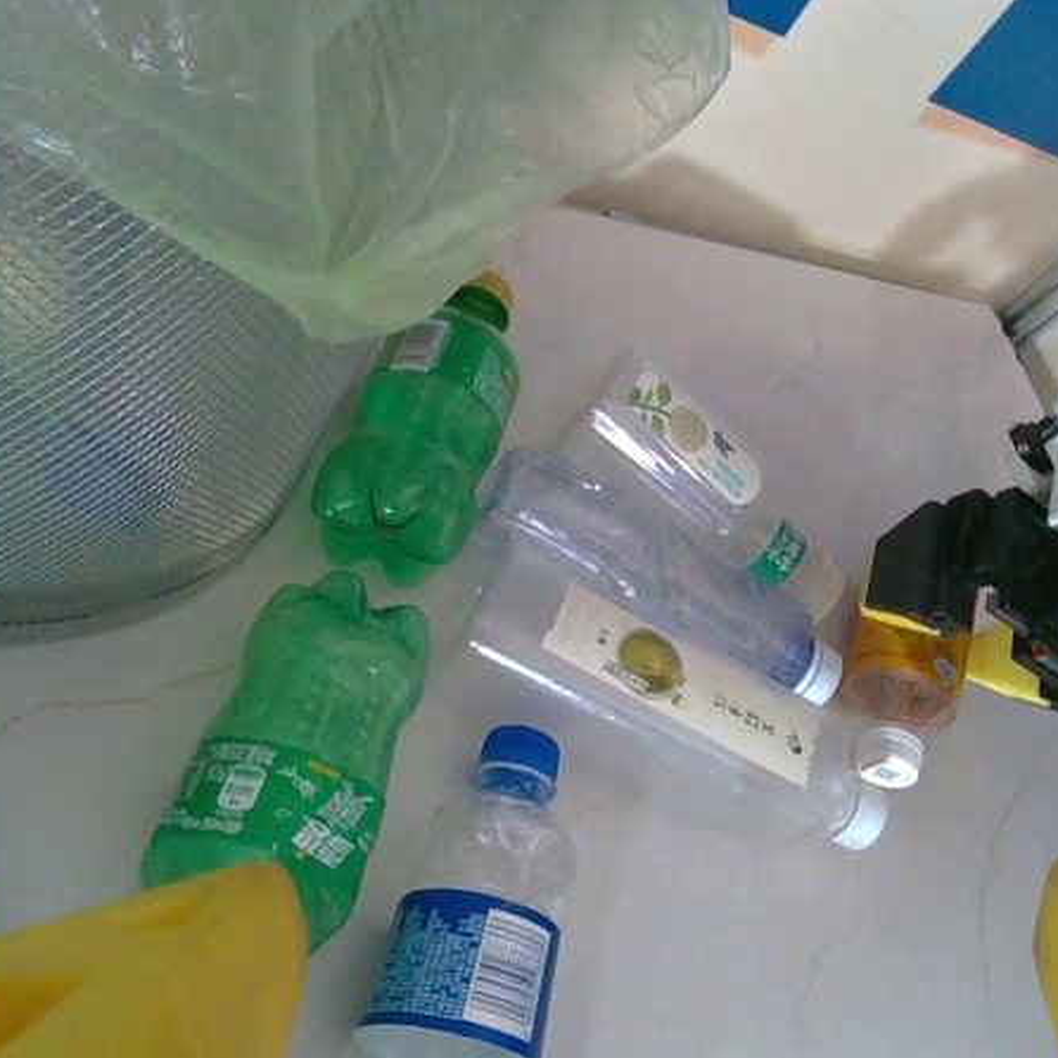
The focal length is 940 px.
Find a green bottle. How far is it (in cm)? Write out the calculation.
Location: (285, 779)
Edges: (216, 717), (386, 783)
Apparent size = √((386 − 216)² + (783 − 717)²) = 182 px
True size ≈ 5.5 cm
Depth = focal length × true size / apparent size = 940 × 5.5 / 182 = 28.4 cm
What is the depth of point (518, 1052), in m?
0.272
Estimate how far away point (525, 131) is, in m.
0.176
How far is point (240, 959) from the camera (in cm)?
8.3
